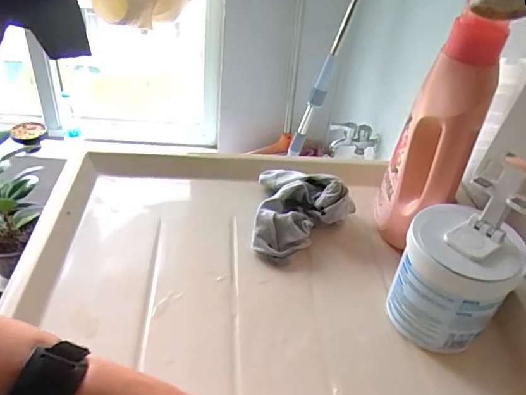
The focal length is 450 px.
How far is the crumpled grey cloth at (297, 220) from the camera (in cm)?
60.4
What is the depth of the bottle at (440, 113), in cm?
53.1
